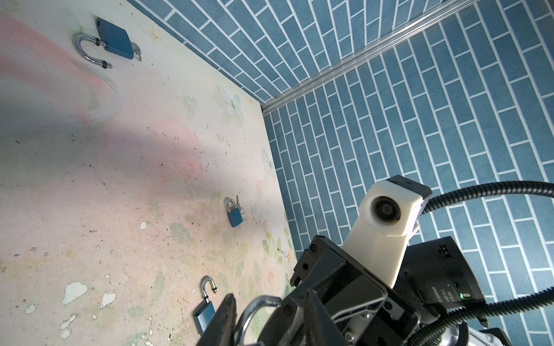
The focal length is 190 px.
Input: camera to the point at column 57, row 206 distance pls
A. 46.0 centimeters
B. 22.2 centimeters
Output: B
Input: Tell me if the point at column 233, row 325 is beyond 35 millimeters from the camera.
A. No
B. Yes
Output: B
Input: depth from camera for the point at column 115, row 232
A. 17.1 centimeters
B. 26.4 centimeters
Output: B
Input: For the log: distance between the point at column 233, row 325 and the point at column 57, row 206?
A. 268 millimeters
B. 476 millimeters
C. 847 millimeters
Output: A
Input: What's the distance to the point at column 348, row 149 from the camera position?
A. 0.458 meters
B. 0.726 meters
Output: B
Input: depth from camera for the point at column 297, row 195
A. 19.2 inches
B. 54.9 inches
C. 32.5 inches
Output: C
